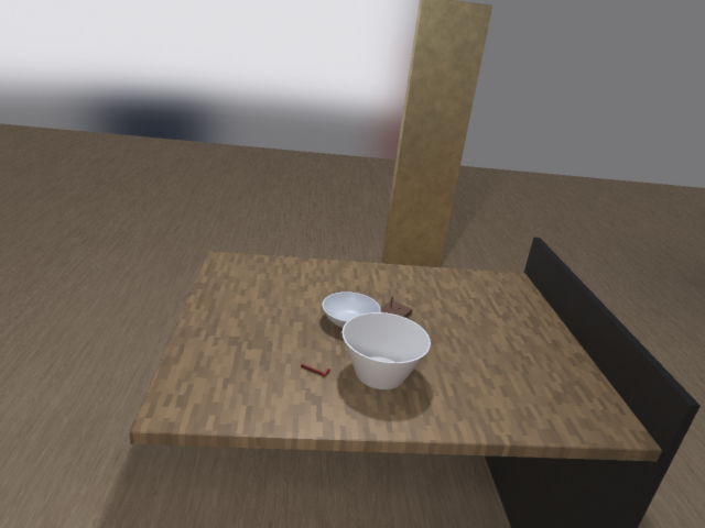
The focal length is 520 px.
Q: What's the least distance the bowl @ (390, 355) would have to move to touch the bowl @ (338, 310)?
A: around 5.6 cm
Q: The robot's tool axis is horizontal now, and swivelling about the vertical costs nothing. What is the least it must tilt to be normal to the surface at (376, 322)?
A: around 21 degrees
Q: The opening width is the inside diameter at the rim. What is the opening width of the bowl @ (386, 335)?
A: around 17.4 cm
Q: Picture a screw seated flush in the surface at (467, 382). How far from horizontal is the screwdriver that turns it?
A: around 90 degrees
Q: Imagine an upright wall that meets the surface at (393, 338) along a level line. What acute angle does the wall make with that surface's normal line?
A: around 68 degrees
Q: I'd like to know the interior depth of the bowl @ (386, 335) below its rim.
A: around 9.0 cm
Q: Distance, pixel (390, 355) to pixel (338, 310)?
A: around 21.0 cm
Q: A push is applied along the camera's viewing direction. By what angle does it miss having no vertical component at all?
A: around 26 degrees
